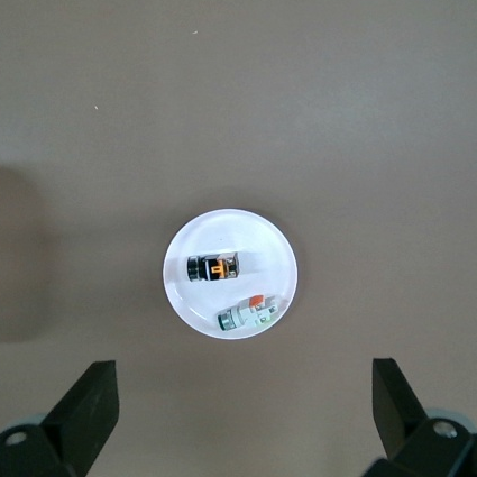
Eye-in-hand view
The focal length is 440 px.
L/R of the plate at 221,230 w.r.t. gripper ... left
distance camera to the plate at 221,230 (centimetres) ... 61
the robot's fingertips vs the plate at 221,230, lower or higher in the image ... lower
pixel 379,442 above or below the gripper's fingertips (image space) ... below
